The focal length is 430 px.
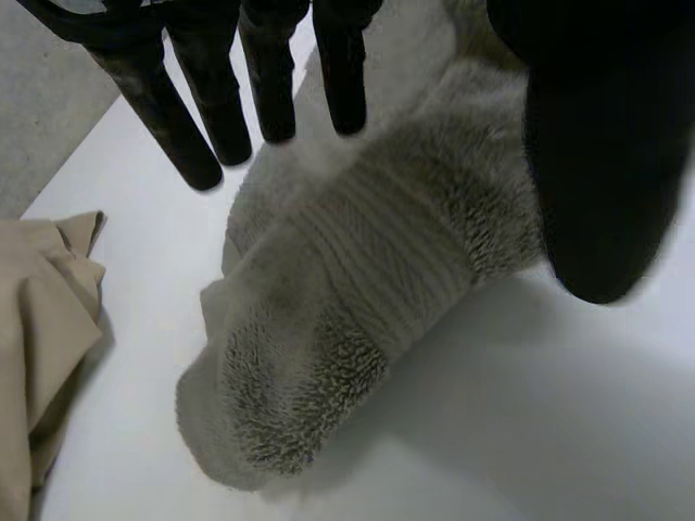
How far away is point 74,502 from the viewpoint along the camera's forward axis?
0.698 ft

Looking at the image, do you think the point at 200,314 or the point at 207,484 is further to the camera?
the point at 200,314

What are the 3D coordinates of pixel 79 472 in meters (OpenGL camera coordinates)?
(-0.141, -0.109, -0.221)

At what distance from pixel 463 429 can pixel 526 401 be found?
0.022 m

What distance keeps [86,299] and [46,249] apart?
0.073m

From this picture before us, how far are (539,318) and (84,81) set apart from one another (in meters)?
0.648

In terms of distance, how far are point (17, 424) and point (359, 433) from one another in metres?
0.186

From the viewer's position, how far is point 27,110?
1.746 ft

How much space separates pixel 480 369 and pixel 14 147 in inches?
25.04

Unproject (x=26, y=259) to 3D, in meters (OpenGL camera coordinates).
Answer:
(-0.181, 0.002, -0.238)

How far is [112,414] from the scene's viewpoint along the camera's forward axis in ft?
0.755

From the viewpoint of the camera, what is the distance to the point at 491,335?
148 millimetres

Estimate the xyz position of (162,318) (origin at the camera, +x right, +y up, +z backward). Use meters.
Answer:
(-0.110, -0.032, -0.251)

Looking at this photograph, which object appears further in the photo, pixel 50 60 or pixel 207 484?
pixel 50 60

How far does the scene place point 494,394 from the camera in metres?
0.138

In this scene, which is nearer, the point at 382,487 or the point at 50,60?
the point at 382,487

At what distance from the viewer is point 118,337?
264 mm

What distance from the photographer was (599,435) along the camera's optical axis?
12.3cm

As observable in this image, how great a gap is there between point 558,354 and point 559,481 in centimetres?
3.7

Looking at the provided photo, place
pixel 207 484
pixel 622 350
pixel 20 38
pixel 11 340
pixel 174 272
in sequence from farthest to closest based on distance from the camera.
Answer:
pixel 20 38
pixel 174 272
pixel 11 340
pixel 207 484
pixel 622 350

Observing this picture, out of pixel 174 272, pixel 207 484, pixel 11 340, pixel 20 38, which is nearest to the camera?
pixel 207 484

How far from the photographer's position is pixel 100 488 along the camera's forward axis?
208mm

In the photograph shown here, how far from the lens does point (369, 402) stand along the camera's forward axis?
0.511ft
